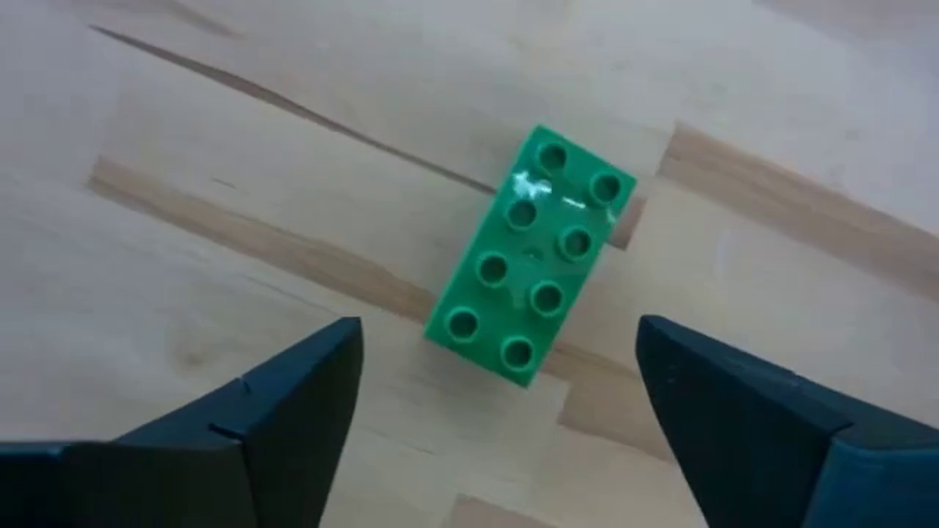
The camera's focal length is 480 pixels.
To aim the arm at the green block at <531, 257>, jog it 0.6 centimeters right and 1.3 centimeters up.
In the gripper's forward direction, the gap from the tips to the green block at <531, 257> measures 2.1 centimeters.
